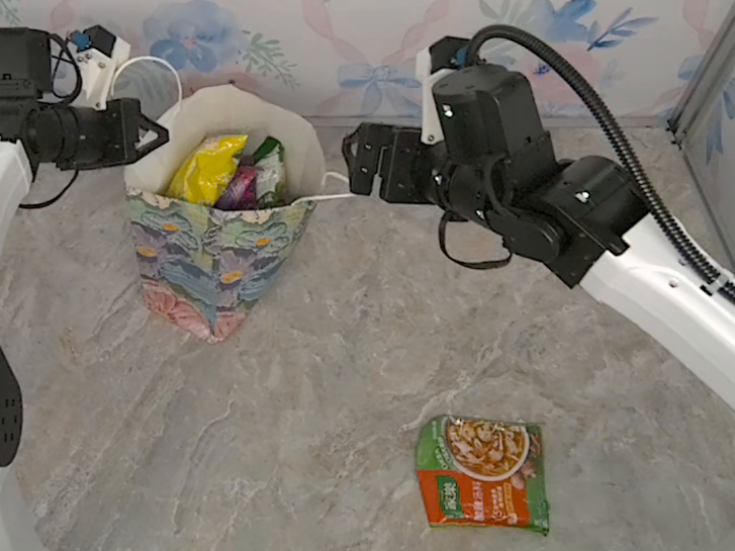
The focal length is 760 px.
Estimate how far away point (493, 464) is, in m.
0.874
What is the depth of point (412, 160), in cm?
65.9
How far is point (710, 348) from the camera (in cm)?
46.9
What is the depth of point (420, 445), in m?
0.892
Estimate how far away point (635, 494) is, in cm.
86.1
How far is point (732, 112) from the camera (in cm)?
115.6
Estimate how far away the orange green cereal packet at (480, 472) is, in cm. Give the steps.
Physical size ≈ 14.7 cm
Endpoints: (415, 468), (545, 476)
Size in the image = √((545 − 415)² + (476 − 468)²) = 130 px
Depth = focal length × physical size / size in the image = 760 × 14.7 / 130 = 85.9 cm
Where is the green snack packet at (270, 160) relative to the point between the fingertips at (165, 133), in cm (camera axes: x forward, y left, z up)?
6.7, -12.1, -2.7
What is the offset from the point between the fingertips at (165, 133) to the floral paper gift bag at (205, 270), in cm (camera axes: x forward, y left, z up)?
0.1, -4.7, -15.8
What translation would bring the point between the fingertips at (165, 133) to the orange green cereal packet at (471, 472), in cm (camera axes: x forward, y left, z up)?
-0.6, -35.3, -38.9
